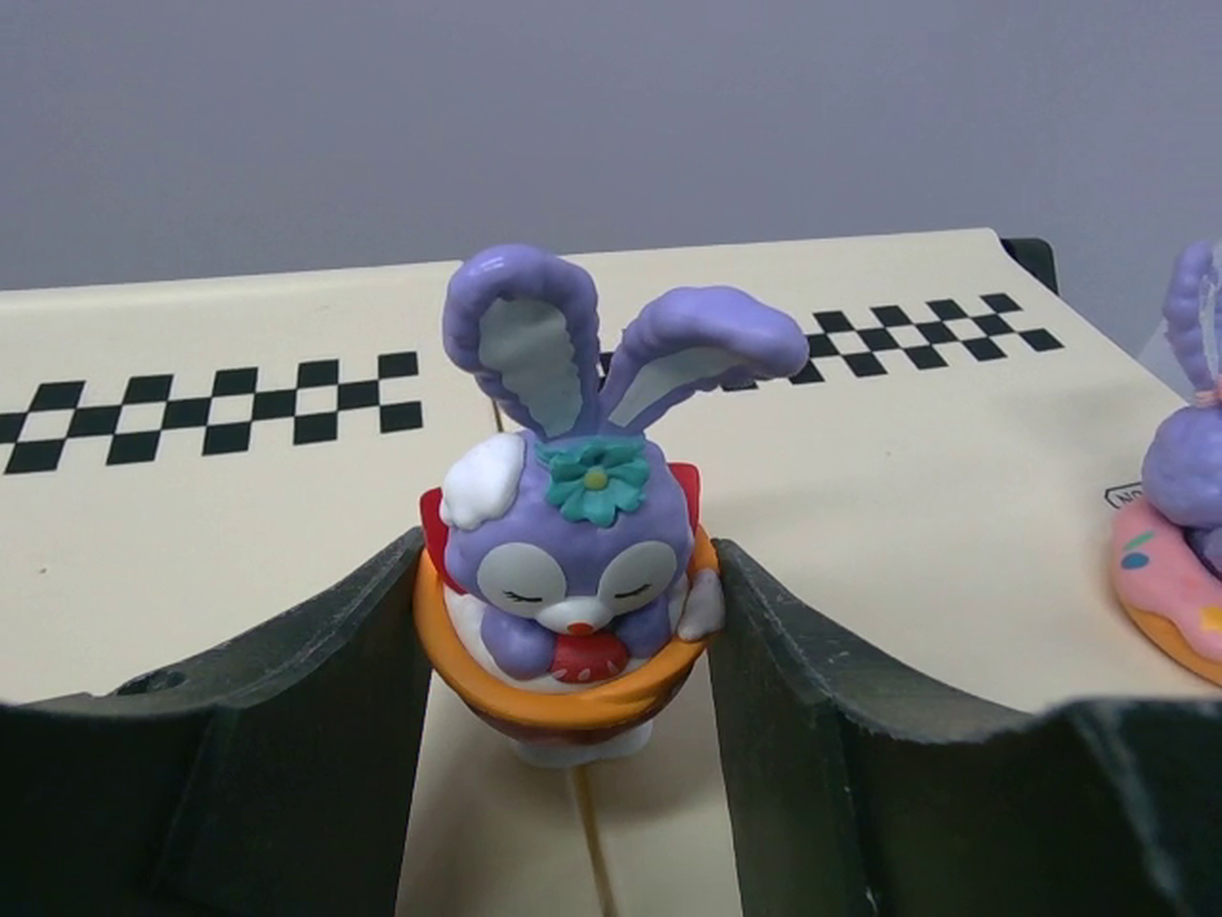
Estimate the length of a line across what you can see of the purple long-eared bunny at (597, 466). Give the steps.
Physical size ~ 5.6 cm
Opposite edges: (552, 690), (626, 329)
Apparent size = sqrt((626 - 552)**2 + (690 - 329)**2) = 369 px
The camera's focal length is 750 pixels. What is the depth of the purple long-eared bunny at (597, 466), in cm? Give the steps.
Depth = focal length * physical size / apparent size = 750 * 5.6 / 369 = 11.4 cm
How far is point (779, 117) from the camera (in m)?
0.464
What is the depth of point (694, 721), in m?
0.158
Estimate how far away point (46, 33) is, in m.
0.335
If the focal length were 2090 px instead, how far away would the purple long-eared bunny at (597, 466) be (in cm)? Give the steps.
Depth = focal length * physical size / apparent size = 2090 * 5.6 / 369 = 31.7 cm
